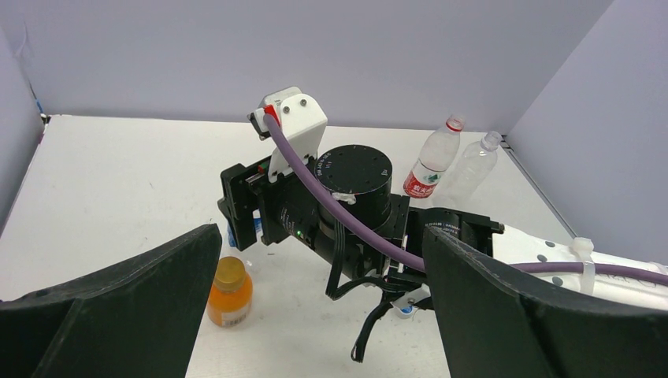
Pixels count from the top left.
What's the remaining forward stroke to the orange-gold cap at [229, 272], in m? Roughly 0.110 m.
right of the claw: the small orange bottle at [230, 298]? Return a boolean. false
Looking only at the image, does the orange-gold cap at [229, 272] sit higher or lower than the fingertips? The orange-gold cap at [229, 272] is lower in the image.
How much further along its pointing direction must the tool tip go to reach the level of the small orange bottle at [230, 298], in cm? It's 8.9 cm.
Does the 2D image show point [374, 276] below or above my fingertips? Point [374, 276] appears below the fingertips in the 2D image.
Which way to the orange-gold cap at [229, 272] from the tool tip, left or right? Confirmed: left.
